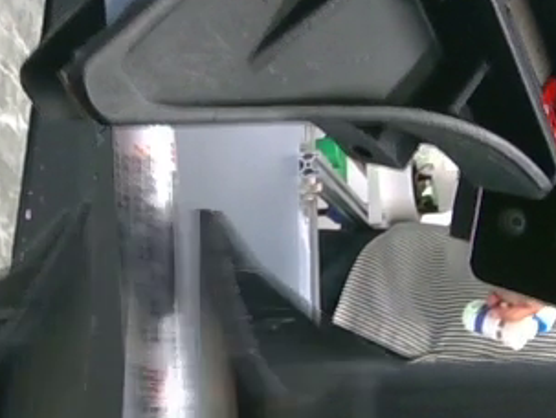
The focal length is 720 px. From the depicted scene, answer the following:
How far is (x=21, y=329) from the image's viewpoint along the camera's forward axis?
0.297 feet

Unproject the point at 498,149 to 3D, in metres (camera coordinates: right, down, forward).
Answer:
(0.047, -0.013, 0.164)

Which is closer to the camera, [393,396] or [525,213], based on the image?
[393,396]

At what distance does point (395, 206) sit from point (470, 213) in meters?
0.914

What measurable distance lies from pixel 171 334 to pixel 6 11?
342 mm

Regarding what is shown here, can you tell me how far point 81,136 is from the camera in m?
0.475

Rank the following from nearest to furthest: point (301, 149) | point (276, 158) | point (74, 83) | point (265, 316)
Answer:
point (265, 316), point (74, 83), point (276, 158), point (301, 149)

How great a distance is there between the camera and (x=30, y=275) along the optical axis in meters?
0.101

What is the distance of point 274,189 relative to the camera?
83.3cm

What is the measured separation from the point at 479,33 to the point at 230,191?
0.561 m

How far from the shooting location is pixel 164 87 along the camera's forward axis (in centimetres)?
12.2

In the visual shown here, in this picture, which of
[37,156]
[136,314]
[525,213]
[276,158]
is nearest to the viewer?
[136,314]

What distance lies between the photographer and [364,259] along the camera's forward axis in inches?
40.46

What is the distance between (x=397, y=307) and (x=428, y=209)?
0.235 m

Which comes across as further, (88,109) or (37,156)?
(37,156)

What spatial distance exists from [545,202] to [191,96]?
132 mm

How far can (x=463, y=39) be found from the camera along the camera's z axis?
0.160 metres

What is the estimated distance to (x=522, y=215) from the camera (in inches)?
8.82

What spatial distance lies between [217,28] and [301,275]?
78.3 centimetres

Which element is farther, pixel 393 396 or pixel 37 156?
pixel 37 156

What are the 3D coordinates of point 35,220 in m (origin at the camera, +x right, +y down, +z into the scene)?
(-0.148, 0.008, 0.427)

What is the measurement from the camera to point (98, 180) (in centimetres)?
48.7

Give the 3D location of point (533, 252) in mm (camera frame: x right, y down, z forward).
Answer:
(73, 12, 222)
